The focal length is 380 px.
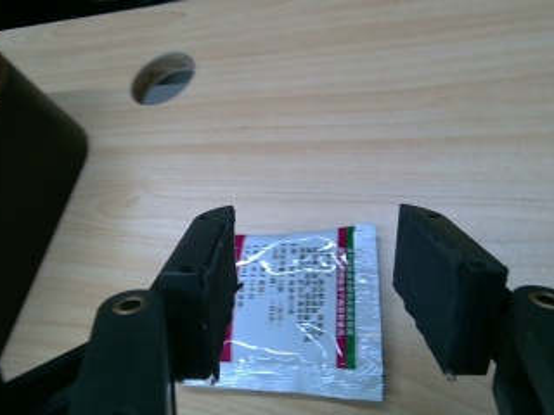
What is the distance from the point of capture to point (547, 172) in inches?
6.33

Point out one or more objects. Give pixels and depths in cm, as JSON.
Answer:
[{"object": "silver foil packet", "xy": [300, 306], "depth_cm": 15.7}]

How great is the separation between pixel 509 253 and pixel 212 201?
14.2 cm

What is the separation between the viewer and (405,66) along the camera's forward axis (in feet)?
0.688

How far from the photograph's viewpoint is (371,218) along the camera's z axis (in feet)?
0.570

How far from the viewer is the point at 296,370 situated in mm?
147

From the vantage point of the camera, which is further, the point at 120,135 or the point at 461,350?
the point at 120,135

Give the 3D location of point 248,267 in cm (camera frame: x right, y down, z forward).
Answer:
(-1.3, 2.7, 17.3)

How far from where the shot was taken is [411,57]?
21.1 centimetres

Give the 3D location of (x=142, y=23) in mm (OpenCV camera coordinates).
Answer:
(-109, -149, 305)

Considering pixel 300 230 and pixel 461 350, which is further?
pixel 300 230

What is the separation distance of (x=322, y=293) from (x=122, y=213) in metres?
0.128

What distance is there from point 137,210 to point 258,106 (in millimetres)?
93

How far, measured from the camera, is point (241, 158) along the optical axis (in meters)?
0.211

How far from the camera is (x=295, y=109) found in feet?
0.711

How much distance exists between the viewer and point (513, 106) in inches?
7.08

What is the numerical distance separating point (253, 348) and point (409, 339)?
6.2 cm
